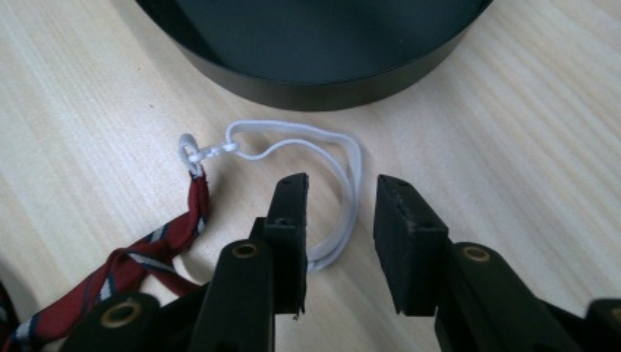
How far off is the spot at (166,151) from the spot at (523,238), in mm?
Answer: Straight line: 149 millimetres.
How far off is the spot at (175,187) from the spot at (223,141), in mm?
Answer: Straight line: 28 millimetres.
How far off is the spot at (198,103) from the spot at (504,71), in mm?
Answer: Straight line: 130 millimetres.
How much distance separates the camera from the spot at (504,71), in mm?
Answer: The camera is 133 millimetres from the spot at (504,71).
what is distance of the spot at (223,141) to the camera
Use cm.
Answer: Around 13.2 centimetres.
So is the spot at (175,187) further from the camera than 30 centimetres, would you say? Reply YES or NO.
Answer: NO.
